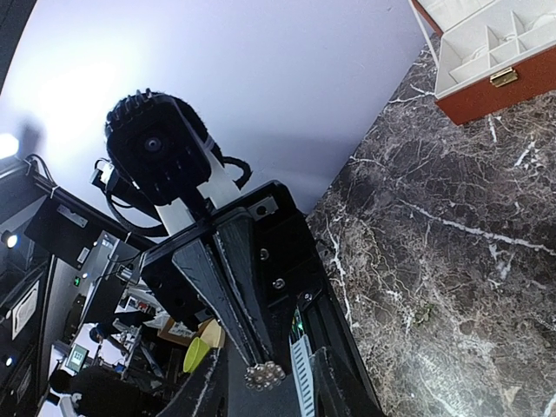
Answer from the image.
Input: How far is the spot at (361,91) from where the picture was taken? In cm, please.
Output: Roughly 66.6 centimeters from the viewpoint.
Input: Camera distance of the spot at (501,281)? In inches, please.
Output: 8.6 inches or so.
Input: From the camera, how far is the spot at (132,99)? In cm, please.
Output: Close to 12.1 centimeters.
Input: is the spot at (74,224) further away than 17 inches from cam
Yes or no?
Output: Yes.
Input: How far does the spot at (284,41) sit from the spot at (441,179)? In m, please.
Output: roughly 0.469 meters
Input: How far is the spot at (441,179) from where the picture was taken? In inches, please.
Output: Looks like 14.4 inches.
